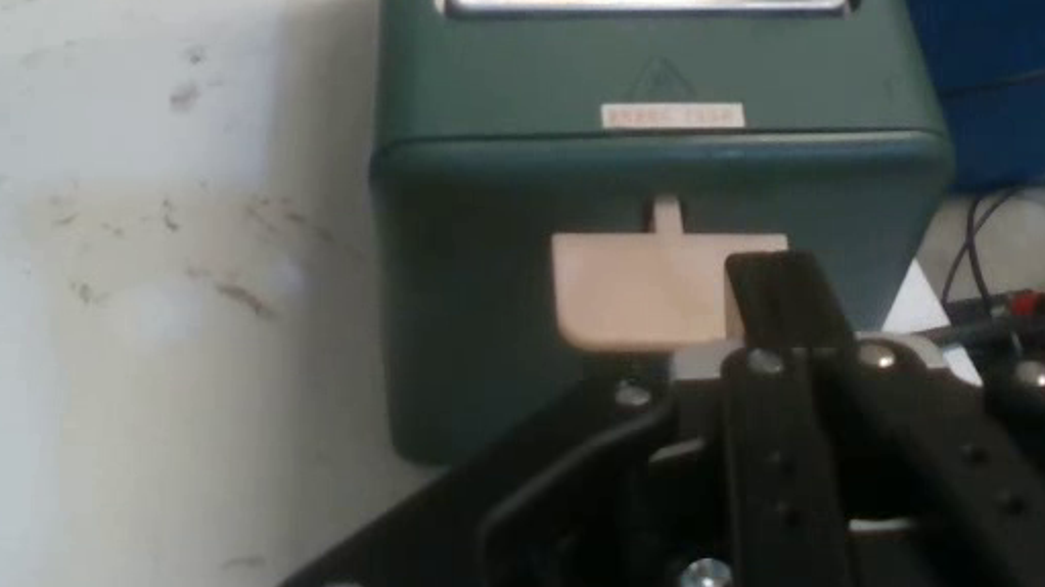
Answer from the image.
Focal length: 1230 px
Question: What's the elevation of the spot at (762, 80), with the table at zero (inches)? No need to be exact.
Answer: Approx. 6 inches.

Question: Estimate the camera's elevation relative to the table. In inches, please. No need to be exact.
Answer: Approx. 14 inches.

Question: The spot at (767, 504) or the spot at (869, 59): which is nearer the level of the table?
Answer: The spot at (869, 59).

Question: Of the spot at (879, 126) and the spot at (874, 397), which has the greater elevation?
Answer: The spot at (874, 397).

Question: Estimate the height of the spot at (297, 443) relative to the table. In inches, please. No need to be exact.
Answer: Approx. 0 inches.

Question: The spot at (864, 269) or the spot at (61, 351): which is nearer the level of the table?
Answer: The spot at (61, 351).

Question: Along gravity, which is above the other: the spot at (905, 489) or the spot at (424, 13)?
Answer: The spot at (905, 489).

